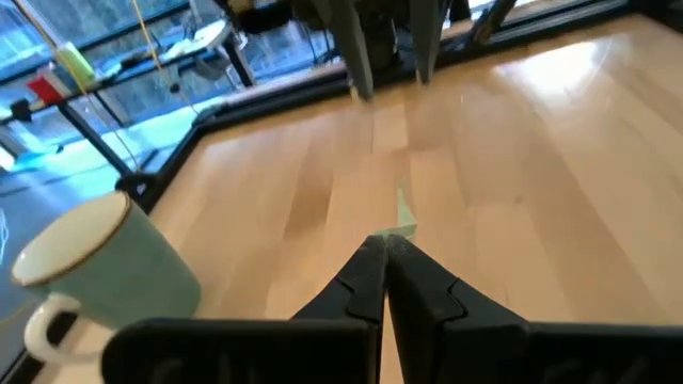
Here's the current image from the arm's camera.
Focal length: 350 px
Could you estimate how far the point at (172,48) is from the camera? A rough figure will do.

Estimated at 1.90 m.

Could you estimate how far the point at (235,19) is from the camera? A rough figure will do.

Estimated at 0.20 m.

Could you estimate how far the point at (526,202) is from the camera? A rough figure will do.

Estimated at 0.30 m.

Could you estimate how far the point at (445,264) is from the camera? A rough figure will do.

Estimated at 0.28 m.

